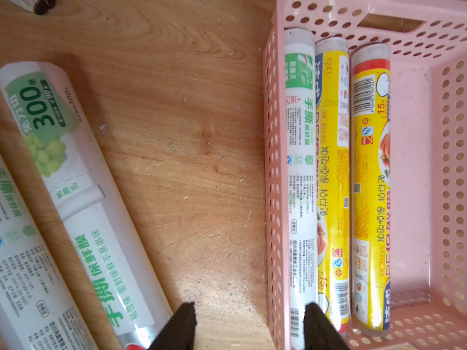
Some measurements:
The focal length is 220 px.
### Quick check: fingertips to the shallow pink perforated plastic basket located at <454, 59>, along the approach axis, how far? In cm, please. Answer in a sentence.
The gripper's remaining advance to be level with the shallow pink perforated plastic basket located at <454, 59> is 24.3 centimetres.

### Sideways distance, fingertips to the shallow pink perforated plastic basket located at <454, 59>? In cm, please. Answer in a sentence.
The off-center distance of the shallow pink perforated plastic basket located at <454, 59> from the gripper centerline is 25.6 centimetres right.

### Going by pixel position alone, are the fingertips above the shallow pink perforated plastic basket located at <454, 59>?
No.

